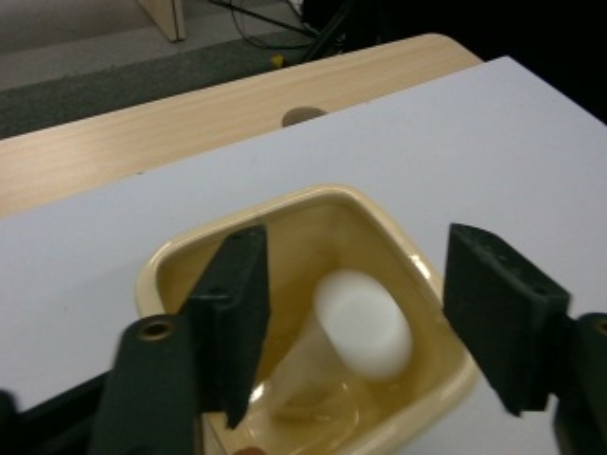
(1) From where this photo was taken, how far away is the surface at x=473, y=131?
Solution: About 35.6 cm.
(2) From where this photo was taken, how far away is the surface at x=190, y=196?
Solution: About 28.3 cm.
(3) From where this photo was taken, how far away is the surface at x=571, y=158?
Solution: About 34.8 cm.
